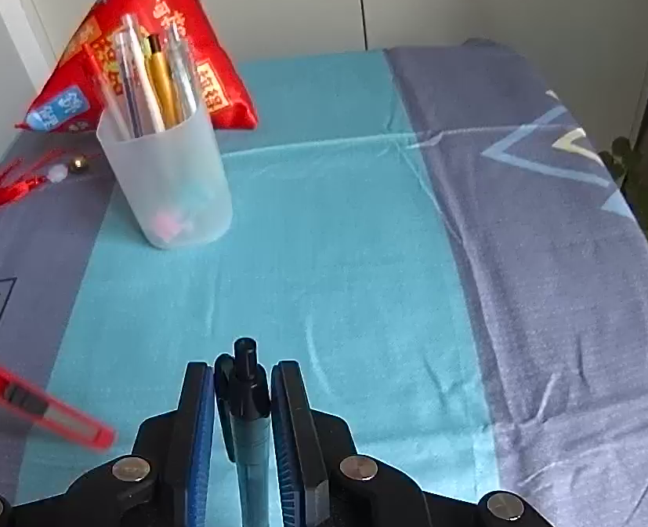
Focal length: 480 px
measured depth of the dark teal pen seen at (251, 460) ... 12.7 cm
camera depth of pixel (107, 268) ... 31.3 cm
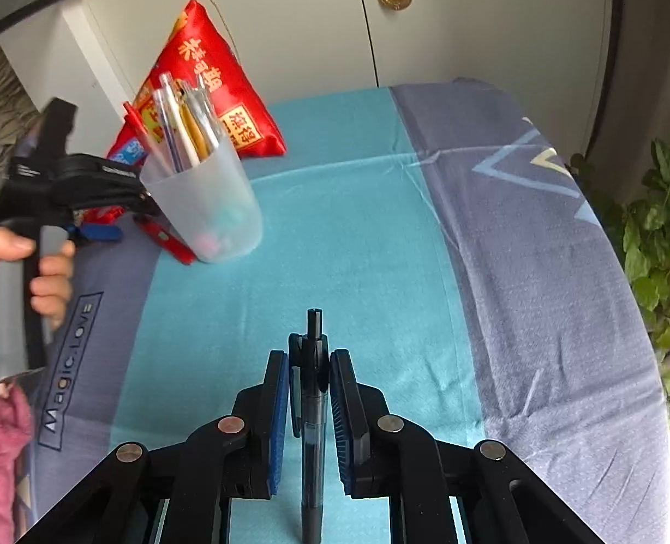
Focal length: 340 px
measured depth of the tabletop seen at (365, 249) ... 24.9 cm
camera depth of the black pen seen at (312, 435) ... 11.6 cm
